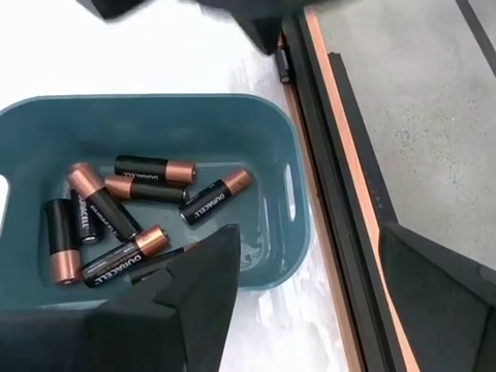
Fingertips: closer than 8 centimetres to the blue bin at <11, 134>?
no
